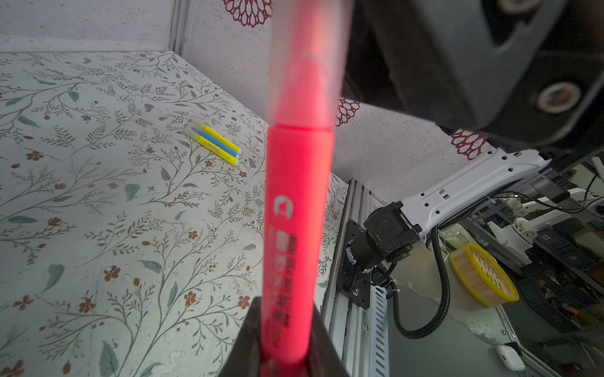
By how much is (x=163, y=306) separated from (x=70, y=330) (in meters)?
0.08

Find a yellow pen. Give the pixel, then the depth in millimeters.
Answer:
(212, 131), 499 millimeters

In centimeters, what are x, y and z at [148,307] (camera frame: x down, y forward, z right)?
(13.6, 25.3, -16.1)

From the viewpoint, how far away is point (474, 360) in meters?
0.46

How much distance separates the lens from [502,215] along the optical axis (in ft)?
3.30

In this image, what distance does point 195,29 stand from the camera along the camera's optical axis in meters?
0.69

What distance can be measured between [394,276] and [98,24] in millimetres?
914

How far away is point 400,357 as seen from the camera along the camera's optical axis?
0.37 metres

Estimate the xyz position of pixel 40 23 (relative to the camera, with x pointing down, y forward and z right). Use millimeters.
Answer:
(-314, 429, -498)

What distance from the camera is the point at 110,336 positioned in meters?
0.22

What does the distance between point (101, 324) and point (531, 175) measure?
58.0 cm

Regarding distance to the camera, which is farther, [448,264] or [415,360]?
[448,264]

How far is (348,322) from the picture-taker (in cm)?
37.1

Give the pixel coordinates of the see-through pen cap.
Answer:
(307, 65)

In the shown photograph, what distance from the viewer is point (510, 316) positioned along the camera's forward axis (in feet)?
2.15

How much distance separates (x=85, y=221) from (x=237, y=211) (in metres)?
0.21

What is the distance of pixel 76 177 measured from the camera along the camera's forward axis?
0.31 meters

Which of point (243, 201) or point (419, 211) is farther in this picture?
point (243, 201)
